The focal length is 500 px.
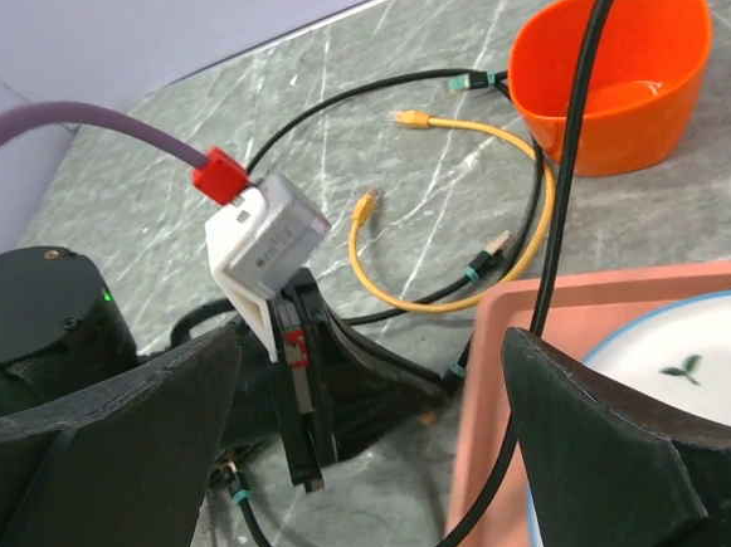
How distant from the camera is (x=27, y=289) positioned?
181 millimetres

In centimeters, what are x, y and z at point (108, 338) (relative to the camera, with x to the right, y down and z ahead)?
(-9.6, 2.5, 18.8)

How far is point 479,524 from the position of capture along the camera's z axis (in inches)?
10.15

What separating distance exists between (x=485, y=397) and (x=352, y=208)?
0.729ft

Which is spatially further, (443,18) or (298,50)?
(298,50)

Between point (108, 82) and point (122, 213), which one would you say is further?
point (108, 82)

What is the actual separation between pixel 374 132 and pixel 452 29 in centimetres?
13.5

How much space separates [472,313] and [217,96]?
1.681 feet

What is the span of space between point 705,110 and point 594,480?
0.336 meters

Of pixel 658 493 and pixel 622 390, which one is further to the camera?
pixel 622 390

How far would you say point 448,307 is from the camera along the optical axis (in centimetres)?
32.7

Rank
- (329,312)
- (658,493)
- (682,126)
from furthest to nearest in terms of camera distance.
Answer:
(682,126) > (329,312) > (658,493)

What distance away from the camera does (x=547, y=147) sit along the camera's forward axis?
32.5cm

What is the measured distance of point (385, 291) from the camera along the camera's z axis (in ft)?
1.259

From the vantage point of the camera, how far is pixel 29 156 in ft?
2.811

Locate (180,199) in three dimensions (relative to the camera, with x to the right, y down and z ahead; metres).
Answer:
(-0.221, -0.089, 0.601)

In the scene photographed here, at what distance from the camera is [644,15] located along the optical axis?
31.3cm

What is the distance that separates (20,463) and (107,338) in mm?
135

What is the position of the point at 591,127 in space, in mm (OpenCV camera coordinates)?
(132, -85, 281)

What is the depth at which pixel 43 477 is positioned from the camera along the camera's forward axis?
6.8cm

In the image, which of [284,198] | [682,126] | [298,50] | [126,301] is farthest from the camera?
[298,50]

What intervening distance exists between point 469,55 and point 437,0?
11.3 centimetres

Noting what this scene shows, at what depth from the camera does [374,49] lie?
54.1 centimetres
